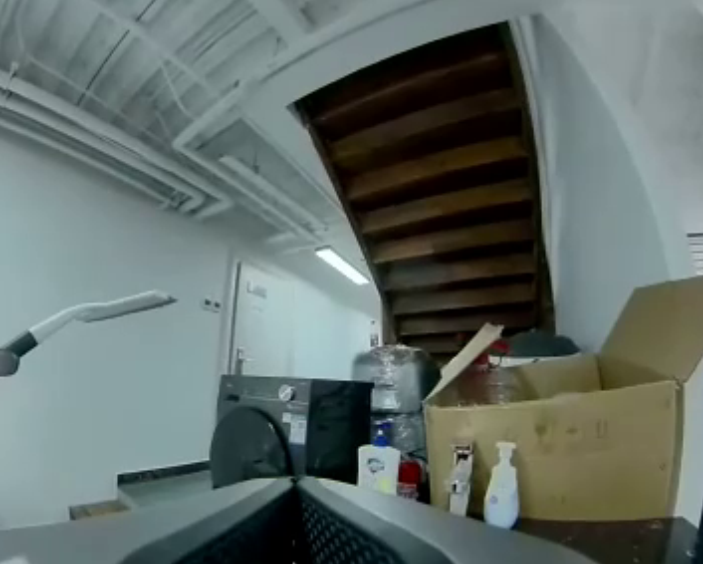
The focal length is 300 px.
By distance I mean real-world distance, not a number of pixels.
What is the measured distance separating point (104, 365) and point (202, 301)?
38.76 inches

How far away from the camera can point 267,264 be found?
322.6 centimetres

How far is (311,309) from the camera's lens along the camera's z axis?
3.82 m

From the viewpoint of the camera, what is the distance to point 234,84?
1.66m

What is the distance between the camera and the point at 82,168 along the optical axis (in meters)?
1.62

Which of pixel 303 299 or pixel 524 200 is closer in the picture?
pixel 524 200

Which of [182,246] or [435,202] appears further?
[182,246]

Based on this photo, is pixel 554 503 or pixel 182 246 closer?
pixel 554 503

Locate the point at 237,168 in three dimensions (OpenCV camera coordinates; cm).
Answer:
(-76.6, -81.6, 199.4)

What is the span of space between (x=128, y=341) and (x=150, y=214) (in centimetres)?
102.5

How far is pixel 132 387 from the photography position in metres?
1.67

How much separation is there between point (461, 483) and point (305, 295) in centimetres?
335.2

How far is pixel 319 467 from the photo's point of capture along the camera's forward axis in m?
0.99

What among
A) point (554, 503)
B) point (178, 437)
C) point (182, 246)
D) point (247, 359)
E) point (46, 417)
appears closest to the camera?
point (554, 503)

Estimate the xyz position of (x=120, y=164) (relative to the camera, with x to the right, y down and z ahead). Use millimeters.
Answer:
(-1606, -921, 1766)

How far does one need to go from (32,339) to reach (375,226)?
207.5 centimetres

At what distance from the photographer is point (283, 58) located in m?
1.34

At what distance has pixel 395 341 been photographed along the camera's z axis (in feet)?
8.74

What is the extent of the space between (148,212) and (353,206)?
1587 millimetres

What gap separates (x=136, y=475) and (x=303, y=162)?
8.291 ft

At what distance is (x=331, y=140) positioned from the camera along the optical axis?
6.377 ft

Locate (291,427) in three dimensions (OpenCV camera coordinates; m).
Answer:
(-0.212, 0.534, 1.007)

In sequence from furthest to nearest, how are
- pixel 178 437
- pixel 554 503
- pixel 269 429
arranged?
pixel 178 437
pixel 269 429
pixel 554 503
